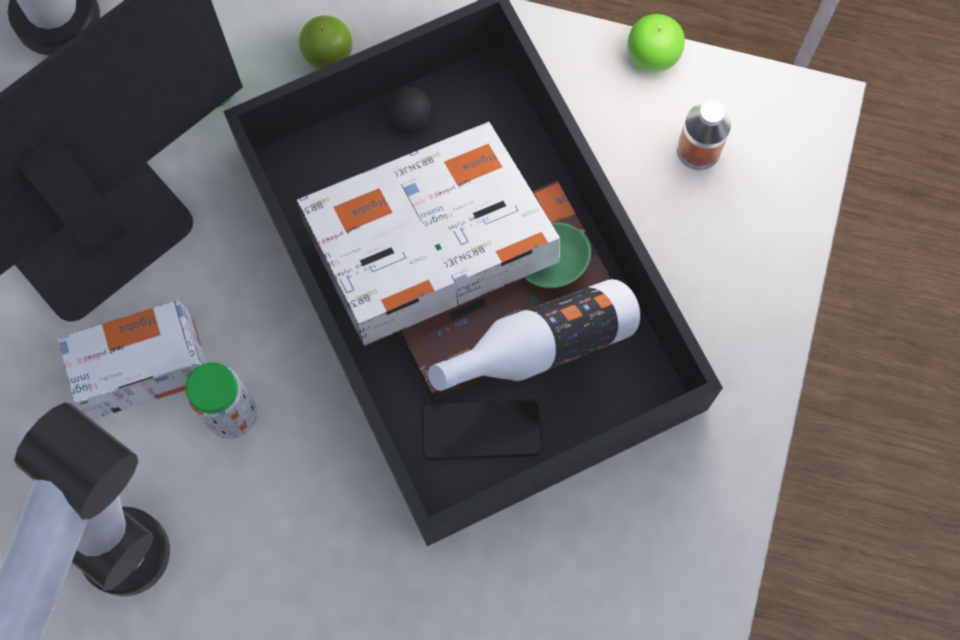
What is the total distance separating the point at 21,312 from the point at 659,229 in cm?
85.1

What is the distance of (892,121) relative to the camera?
2.77 m

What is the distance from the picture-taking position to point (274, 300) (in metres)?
1.86

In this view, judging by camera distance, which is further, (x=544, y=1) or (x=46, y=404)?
(x=544, y=1)

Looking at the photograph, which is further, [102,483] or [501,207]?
[501,207]

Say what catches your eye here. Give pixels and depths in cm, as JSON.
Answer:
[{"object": "monitor", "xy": [105, 148], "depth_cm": 172.5}]

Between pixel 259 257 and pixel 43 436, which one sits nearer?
pixel 43 436

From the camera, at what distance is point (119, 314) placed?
1.85 m

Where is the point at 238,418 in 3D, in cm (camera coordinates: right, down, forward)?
(-29.6, 12.1, 172.5)

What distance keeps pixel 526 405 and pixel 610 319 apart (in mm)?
179

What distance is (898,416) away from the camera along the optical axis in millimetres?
2602

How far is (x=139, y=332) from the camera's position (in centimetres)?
174.7

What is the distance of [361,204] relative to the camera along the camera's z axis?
178.1 centimetres

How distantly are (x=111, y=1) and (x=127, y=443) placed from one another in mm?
636

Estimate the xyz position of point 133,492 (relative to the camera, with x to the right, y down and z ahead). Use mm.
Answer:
(-439, 218, 1784)

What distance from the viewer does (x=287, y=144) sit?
75.49 inches

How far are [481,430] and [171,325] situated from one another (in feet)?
1.34

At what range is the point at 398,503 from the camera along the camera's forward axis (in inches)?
70.07
